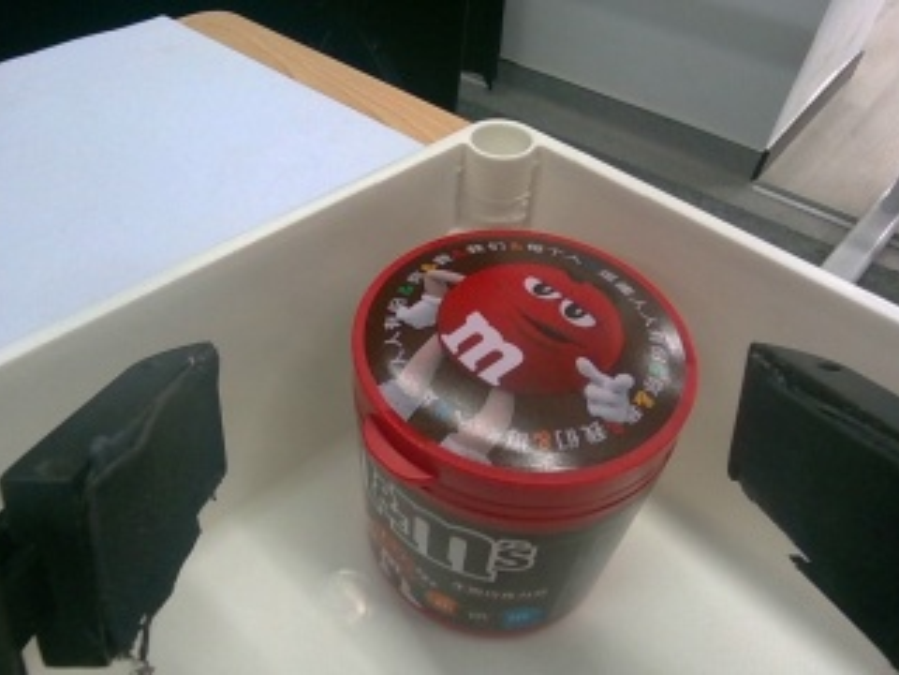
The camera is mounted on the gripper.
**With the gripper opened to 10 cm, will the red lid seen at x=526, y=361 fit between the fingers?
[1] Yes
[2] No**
[1]

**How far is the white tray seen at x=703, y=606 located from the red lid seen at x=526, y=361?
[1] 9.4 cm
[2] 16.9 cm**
[1]

